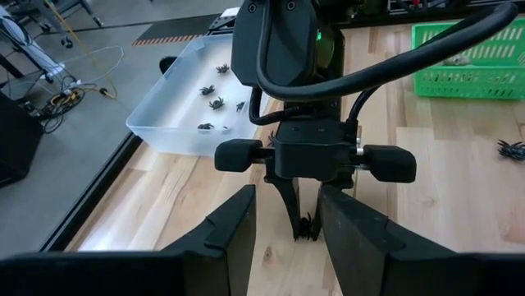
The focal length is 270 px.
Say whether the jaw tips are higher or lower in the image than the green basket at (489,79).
Lower
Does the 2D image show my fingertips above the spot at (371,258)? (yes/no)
Yes
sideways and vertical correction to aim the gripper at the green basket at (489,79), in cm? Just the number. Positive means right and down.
[+26.3, -2.7]
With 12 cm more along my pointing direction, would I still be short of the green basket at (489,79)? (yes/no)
Yes
